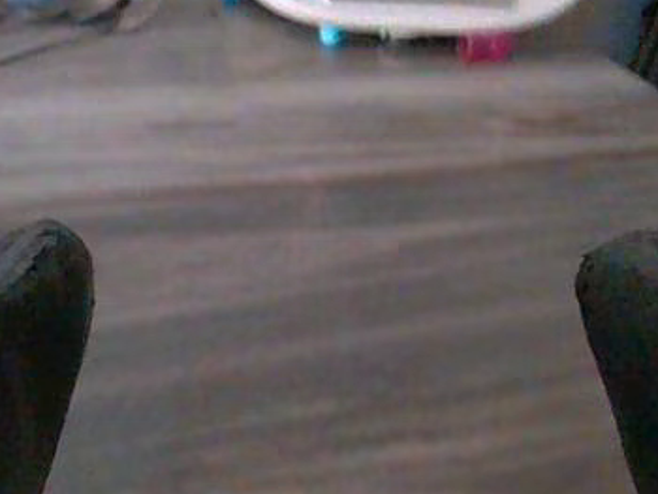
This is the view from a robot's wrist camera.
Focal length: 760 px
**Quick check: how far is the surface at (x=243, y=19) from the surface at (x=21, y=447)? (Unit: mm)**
492 mm

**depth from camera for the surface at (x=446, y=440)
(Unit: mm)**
203 mm

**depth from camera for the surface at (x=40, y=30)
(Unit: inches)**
18.7 in

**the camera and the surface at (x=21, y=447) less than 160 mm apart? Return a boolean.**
true

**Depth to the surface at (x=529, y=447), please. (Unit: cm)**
20.3 cm

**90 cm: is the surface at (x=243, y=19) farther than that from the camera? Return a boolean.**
false

